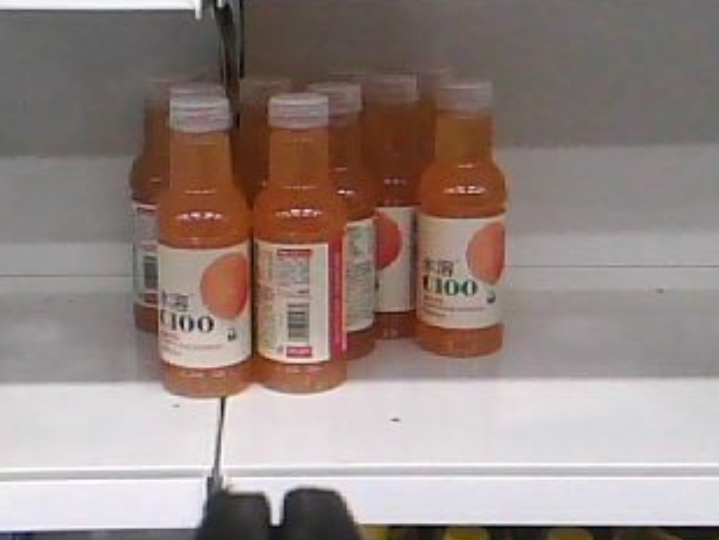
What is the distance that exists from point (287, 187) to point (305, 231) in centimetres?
3.1

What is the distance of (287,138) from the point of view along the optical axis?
2.429 feet

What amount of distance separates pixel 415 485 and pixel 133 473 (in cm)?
16.3

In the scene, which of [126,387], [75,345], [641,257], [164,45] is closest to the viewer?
[126,387]

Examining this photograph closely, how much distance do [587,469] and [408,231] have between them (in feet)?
0.810

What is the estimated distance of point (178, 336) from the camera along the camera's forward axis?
2.469ft

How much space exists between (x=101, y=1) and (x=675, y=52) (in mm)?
538

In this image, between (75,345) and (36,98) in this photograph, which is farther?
(36,98)

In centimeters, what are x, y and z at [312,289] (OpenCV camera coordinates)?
(-3.1, 1.3, 75.1)

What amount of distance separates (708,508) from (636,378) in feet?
0.476

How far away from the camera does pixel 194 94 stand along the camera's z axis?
74.0 cm

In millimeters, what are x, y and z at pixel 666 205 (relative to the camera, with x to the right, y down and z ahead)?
(254, -53, 987)

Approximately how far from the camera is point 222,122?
0.732 m

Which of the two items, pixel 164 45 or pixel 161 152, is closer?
pixel 161 152

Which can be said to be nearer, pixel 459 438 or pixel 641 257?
pixel 459 438

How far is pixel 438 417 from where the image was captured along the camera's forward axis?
0.739 m

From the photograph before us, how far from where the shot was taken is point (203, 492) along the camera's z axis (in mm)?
657

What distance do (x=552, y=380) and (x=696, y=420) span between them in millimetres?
100

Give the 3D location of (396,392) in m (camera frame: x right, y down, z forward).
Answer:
(0.024, 0.083, 0.778)

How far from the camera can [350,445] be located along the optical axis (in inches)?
27.41

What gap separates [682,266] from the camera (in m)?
0.999

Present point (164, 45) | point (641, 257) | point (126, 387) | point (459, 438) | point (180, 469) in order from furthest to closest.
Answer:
1. point (641, 257)
2. point (164, 45)
3. point (126, 387)
4. point (459, 438)
5. point (180, 469)

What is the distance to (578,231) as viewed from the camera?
98.9 cm
